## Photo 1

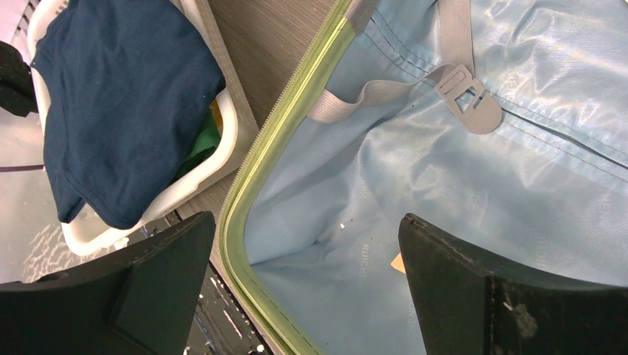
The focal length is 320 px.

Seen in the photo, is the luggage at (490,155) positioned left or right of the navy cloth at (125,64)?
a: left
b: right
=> b
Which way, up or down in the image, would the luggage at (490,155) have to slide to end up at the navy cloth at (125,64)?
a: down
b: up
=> b
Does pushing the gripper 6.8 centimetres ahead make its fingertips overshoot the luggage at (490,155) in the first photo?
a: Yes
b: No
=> b
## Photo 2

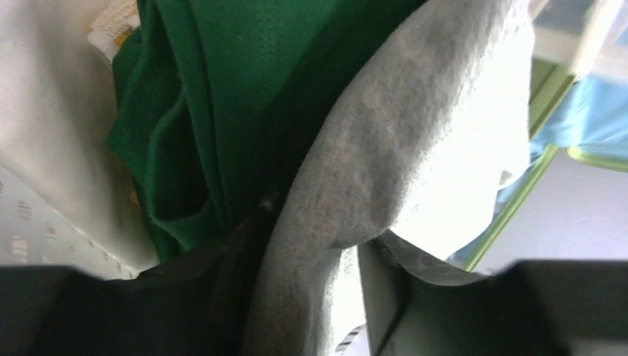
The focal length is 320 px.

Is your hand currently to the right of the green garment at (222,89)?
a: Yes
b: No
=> a
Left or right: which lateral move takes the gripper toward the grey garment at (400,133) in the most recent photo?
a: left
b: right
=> b
